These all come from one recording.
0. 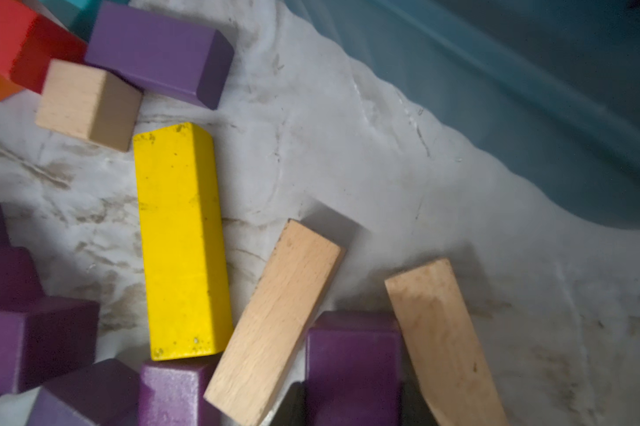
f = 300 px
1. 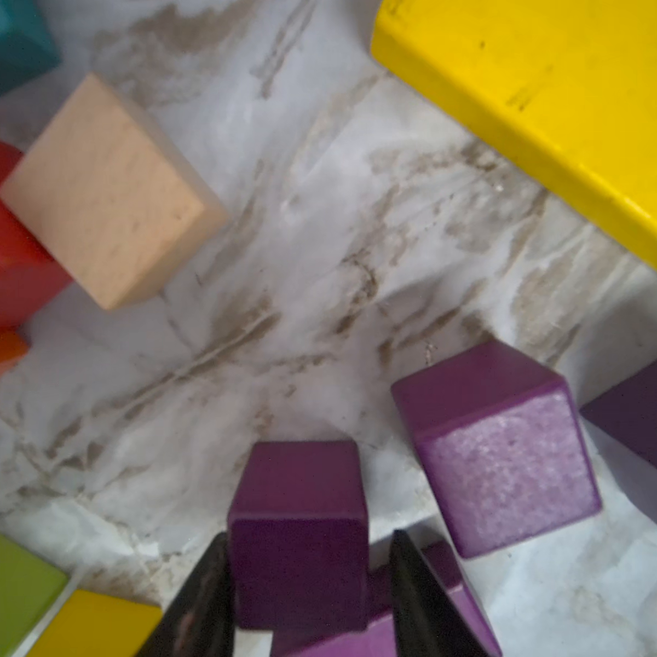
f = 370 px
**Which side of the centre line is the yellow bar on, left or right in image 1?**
right

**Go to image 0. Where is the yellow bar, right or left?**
left

